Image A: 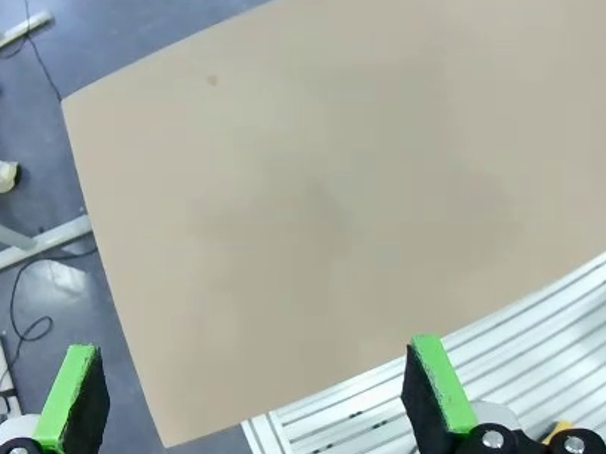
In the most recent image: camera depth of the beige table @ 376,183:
29.6 inches
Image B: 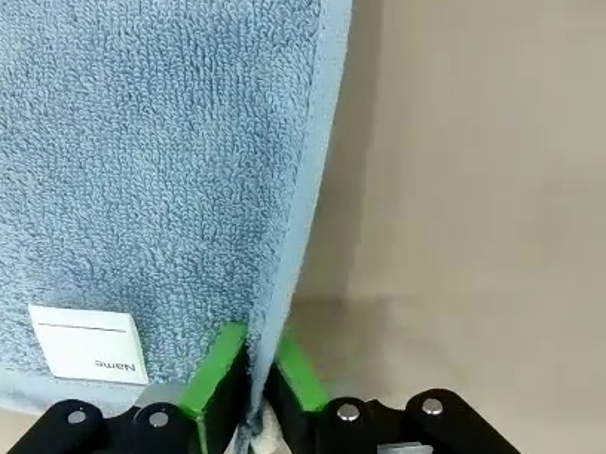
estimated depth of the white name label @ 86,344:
6.1 inches
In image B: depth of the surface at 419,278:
5.9 inches
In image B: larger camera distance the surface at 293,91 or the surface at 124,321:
the surface at 124,321
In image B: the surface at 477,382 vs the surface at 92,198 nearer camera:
the surface at 92,198
